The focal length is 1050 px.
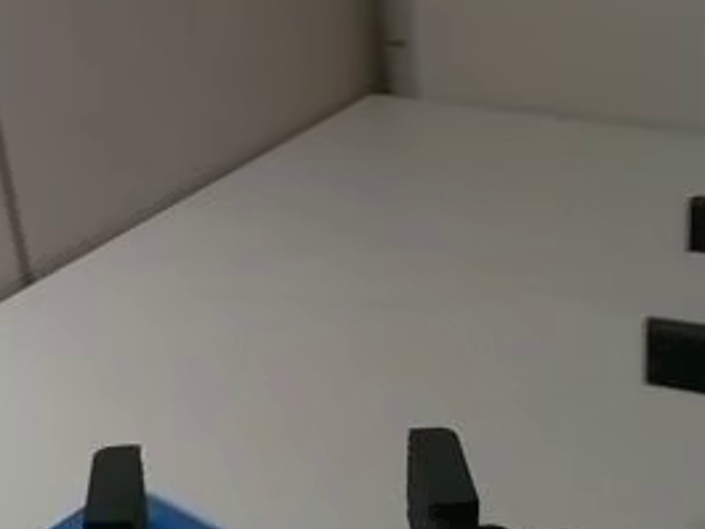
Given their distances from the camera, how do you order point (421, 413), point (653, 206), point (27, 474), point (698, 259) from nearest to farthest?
point (27, 474) < point (421, 413) < point (698, 259) < point (653, 206)

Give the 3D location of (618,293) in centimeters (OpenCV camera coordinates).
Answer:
(14.9, 1.4, 62.4)

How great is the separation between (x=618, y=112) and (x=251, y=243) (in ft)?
1.10

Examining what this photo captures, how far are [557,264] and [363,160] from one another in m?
0.23

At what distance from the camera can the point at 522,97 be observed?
896 mm

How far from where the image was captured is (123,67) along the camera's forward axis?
0.71 metres

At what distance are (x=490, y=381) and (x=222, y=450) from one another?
141mm

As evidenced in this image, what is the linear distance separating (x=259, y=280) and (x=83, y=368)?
0.431ft

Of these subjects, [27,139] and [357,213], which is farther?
[357,213]

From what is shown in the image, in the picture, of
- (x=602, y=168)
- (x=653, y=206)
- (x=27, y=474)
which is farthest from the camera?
(x=602, y=168)

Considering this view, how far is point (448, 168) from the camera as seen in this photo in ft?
2.65

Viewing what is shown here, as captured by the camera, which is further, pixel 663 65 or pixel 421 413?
pixel 663 65

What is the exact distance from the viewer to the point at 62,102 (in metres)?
0.67

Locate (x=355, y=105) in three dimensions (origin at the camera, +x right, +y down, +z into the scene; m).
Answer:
(0.002, -0.148, 0.969)

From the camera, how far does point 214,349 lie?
1.946 feet

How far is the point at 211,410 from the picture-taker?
54.0 cm

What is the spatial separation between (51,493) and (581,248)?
0.36m

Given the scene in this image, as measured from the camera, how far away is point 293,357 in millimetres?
582

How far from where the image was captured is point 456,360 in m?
0.57

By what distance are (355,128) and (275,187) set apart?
5.36 inches

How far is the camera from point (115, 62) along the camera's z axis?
27.67 inches

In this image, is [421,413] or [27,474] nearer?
[27,474]

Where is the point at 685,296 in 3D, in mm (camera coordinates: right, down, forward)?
(184, 16, 620)
